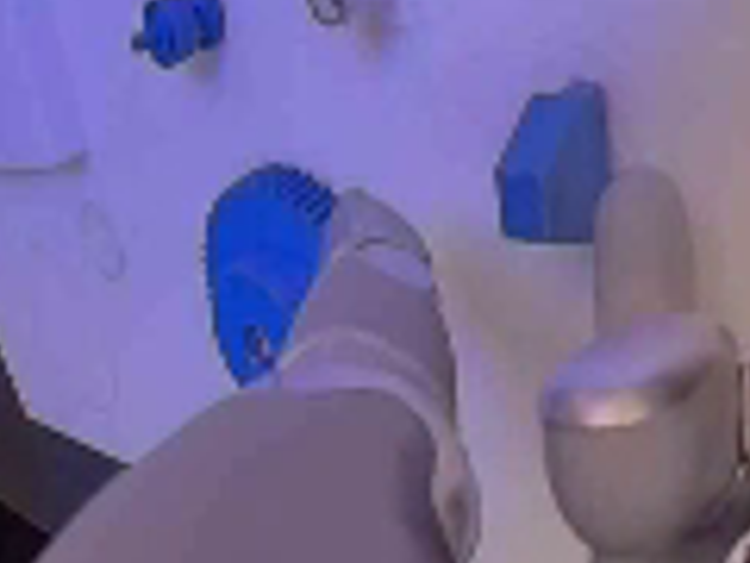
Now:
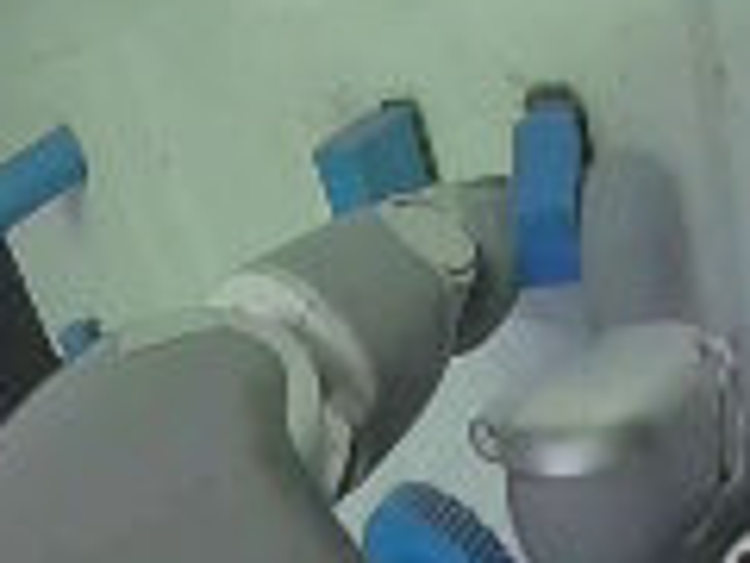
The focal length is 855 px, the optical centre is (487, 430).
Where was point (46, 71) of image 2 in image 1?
out of view
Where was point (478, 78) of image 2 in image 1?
out of view
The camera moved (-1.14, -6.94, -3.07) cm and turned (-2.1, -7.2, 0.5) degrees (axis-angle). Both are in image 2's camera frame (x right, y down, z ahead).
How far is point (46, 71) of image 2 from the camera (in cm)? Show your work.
Match in image 1: out of view, so can't triangulate
Depth by eye ~ 23.9 cm
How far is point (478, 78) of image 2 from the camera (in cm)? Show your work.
Match in image 1: out of view, so can't triangulate
Depth by eye ~ 14.1 cm
